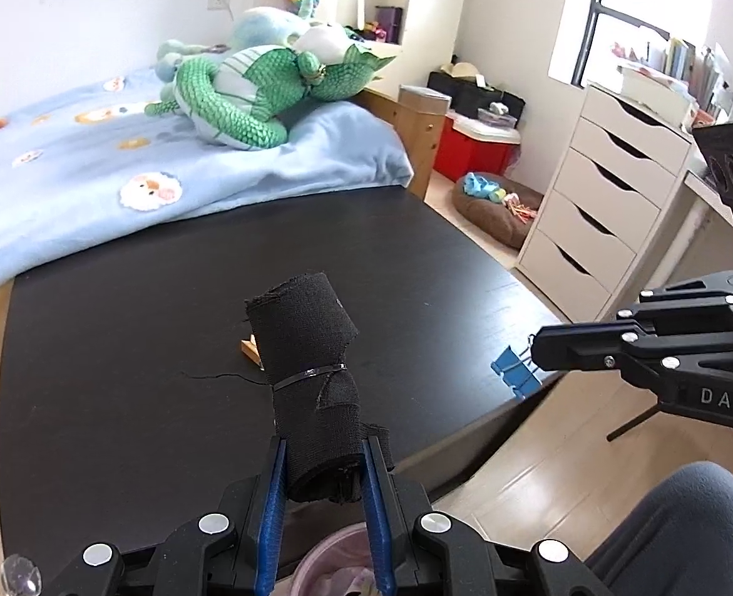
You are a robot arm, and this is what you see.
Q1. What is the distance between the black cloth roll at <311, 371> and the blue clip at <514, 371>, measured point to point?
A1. Approximately 0.111 m.

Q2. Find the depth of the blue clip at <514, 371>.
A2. Approximately 0.180 m.

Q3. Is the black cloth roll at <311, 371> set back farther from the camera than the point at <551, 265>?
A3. No.

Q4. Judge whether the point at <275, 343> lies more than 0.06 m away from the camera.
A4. Yes.

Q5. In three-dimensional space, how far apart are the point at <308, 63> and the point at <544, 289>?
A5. Approximately 0.979 m.

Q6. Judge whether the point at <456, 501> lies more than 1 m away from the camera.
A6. No.

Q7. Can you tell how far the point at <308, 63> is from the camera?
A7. Approximately 0.519 m.

